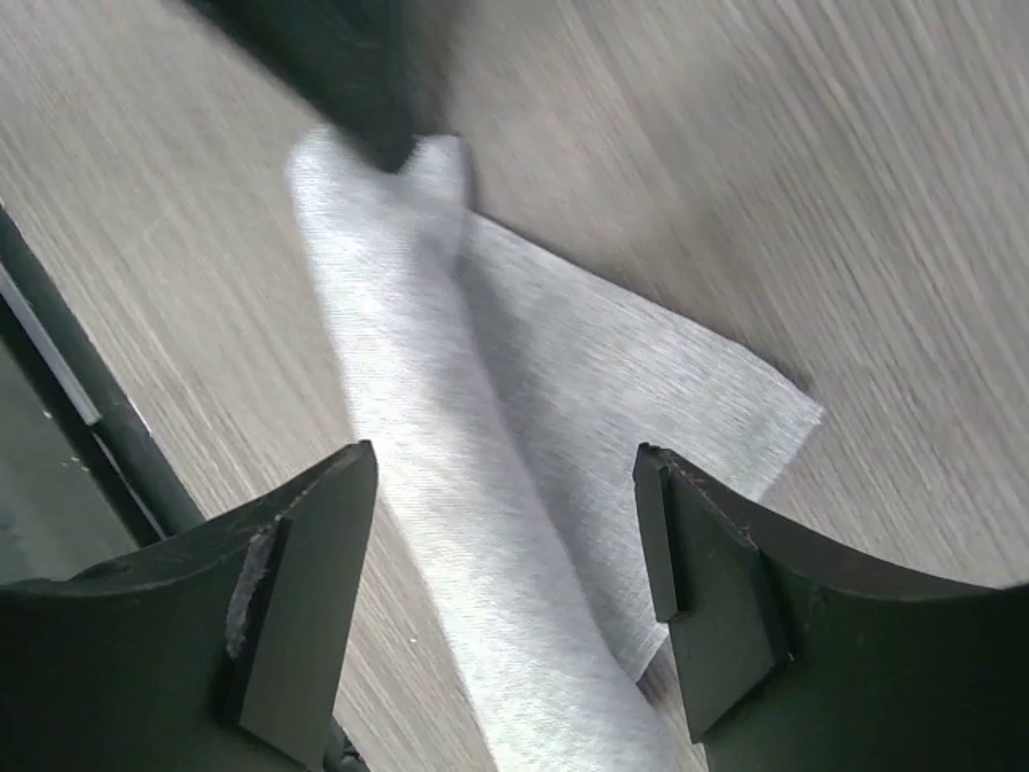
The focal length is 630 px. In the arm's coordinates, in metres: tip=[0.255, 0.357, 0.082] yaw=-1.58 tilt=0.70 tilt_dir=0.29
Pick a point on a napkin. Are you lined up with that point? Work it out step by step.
Napkin: pixel (483, 435)
Where the gripper would land if lowered straight down: (556, 397)
Error right in the picture ≈ -0.016 m
Error up in the picture ≈ -0.006 m
Picture right, in the arm's axes = (cos(yaw), sin(yaw)) = (cos(-1.58), sin(-1.58)) = (-0.009, -1.000)
Picture up, in the arm's axes = (-sin(yaw), cos(yaw)) = (1.000, -0.009)
Move = error right · picture right + error up · picture up = -0.016 · (-0.009, -1.000) + (-0.006) · (1.000, -0.009) = (-0.006, 0.016) m
Goal = tip + move = (0.255, 0.357) + (-0.006, 0.016) = (0.249, 0.373) m
Length of the move = √((-0.006)² + 0.016²) = 0.017 m
Lined up (within 0.02 m)? 0.017 < 0.02, so yes
